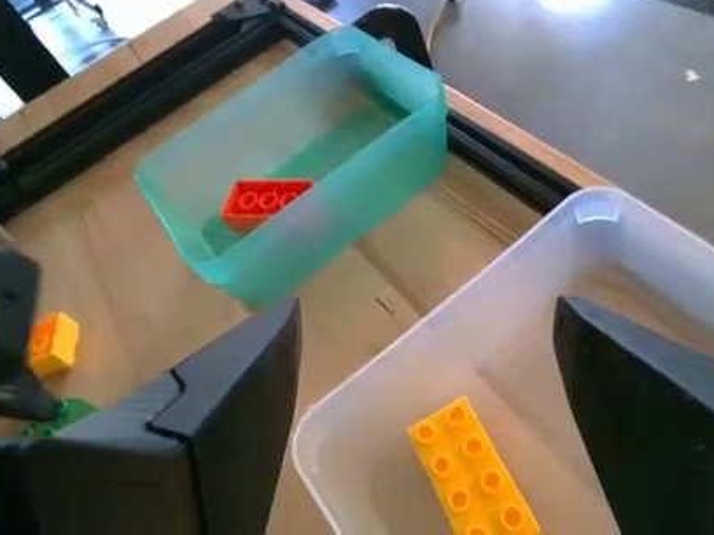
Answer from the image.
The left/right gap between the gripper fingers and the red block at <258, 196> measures 3.9 inches left.
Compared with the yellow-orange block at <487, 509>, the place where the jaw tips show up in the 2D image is higher.
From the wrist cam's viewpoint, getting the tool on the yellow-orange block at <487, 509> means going down.
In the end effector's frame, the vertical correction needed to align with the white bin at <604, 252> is 2.5 inches down.
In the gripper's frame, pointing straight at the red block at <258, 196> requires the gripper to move down.
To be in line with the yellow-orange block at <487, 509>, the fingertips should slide 1.3 inches right.
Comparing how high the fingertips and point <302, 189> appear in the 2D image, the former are lower.
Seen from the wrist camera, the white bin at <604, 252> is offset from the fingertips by 4.1 inches right.
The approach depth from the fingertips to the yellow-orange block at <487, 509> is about 3.2 inches.
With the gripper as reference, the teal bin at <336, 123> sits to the left.
